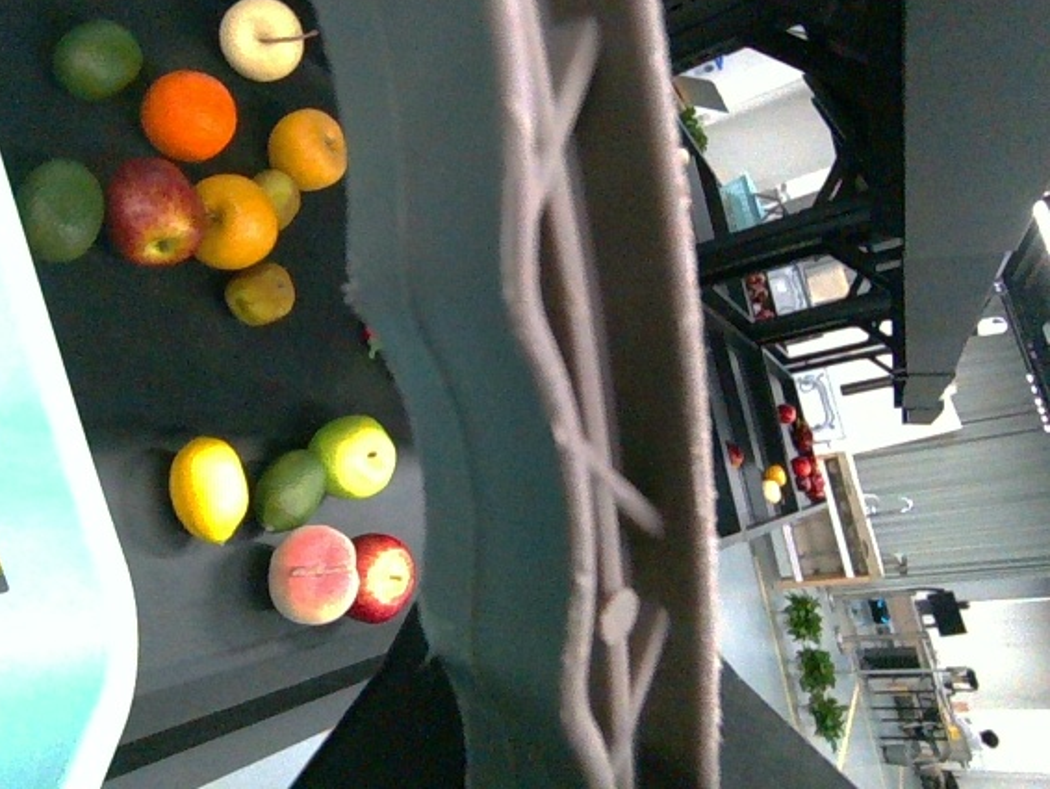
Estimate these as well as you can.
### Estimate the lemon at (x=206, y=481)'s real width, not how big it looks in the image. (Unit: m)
0.06 meters

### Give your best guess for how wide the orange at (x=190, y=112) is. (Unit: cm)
8 centimeters

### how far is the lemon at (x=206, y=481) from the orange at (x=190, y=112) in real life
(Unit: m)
0.30 meters

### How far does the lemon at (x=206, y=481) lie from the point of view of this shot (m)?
0.55 meters

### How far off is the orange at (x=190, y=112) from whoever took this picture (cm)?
60 centimeters

